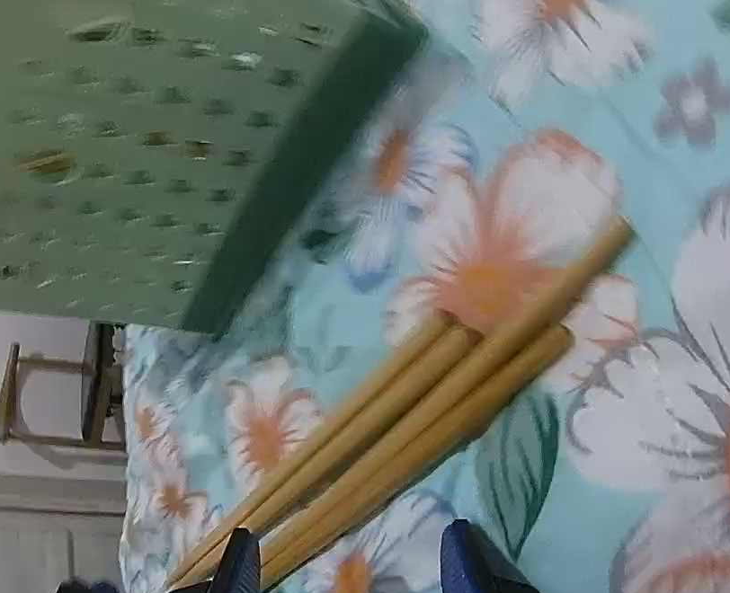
Q: depth of the surface at 164,185
A: 197 millimeters
Q: How far apart, point to point, are the surface at 26,341 and the surface at 616,180?
A: 2083 millimeters
Q: Compare the depth of the surface at 616,180 and the surface at 334,381. Which is farther?
A: The surface at 334,381
Q: Guess how far the surface at 684,51 is from the lens.
A: 84 millimeters
Q: What's the spatial distance between the surface at 504,416 and the surface at 164,185?
A: 152 millimeters
Q: How far does the surface at 504,416 lie from the point of view of this shot?
A: 107 millimeters
Q: Does the camera see the surface at 26,341 from a shorter distance than the surface at 324,84?
A: No
